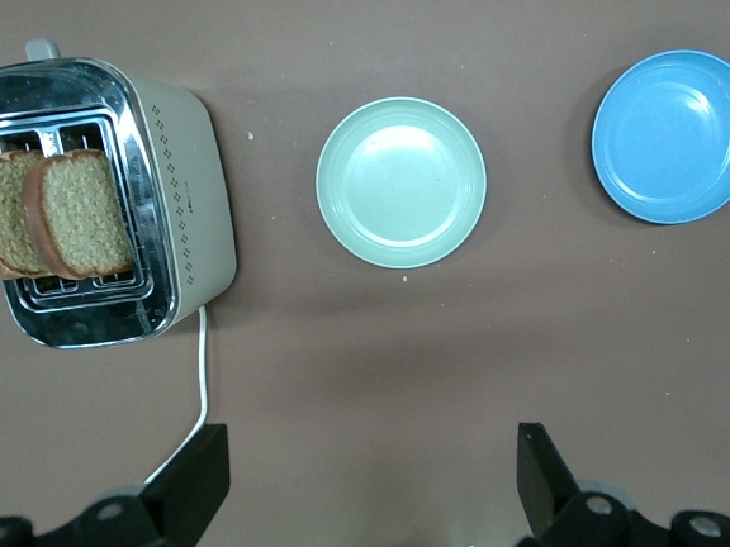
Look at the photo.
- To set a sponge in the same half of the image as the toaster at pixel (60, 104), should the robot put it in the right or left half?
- Left.
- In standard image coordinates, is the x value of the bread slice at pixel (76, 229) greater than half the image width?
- No.
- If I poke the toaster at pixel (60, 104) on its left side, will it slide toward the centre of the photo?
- Yes.
